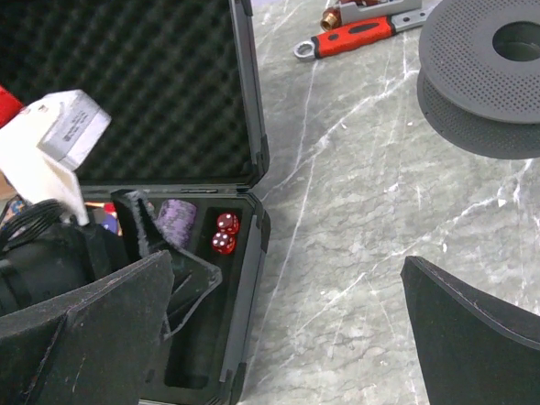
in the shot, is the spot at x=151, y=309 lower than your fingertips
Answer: Yes.
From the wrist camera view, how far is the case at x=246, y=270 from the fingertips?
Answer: Something like 237 mm.
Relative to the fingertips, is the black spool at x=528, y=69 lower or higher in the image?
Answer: In the image, the black spool at x=528, y=69 appears higher than the fingertips.
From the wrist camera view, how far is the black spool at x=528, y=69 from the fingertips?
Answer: Something like 362 mm.
